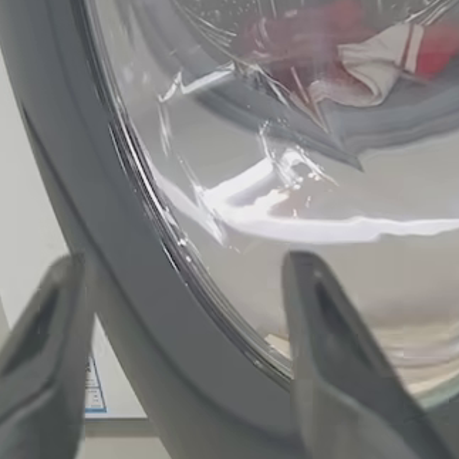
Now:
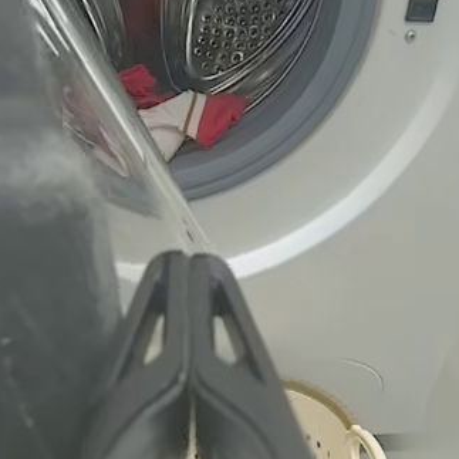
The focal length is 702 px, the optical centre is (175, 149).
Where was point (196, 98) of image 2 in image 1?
[413, 28]
